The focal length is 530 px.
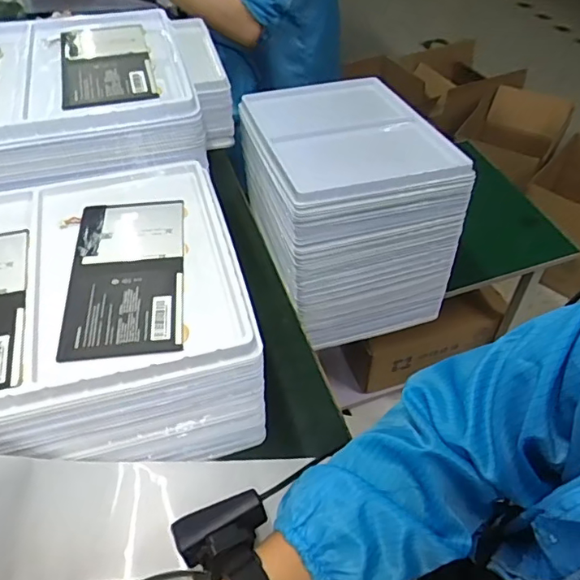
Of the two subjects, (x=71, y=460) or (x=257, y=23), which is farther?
(x=257, y=23)

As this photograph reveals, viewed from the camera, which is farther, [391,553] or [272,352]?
[272,352]

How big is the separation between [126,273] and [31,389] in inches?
4.80

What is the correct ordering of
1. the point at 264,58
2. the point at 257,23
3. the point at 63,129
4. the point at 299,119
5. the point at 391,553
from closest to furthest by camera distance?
the point at 391,553 → the point at 63,129 → the point at 299,119 → the point at 257,23 → the point at 264,58

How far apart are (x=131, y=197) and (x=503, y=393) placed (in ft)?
1.217

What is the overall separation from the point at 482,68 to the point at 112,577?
277.4 centimetres

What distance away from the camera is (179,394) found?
1.337 ft

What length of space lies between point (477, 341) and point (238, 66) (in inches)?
31.98

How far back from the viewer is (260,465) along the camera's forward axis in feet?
1.570

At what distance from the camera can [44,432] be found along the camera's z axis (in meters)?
0.387

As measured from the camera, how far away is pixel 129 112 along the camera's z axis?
0.493 metres

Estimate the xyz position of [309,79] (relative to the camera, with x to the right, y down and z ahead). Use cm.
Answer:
(4.7, -50.2, 125.0)

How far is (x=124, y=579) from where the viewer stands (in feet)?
1.349

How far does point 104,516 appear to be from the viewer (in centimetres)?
42.1

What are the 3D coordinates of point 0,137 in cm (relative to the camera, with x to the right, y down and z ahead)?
(-26.2, -13.8, 47.5)

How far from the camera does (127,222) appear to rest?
0.482m

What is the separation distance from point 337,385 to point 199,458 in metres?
0.786

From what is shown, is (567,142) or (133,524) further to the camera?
(567,142)

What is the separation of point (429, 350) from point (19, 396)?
3.162ft

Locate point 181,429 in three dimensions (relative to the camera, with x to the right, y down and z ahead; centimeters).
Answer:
(-9.1, 11.7, 44.2)

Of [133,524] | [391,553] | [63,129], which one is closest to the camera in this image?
[391,553]

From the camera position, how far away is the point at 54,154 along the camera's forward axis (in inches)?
19.58

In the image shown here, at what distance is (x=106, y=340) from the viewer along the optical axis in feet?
1.296
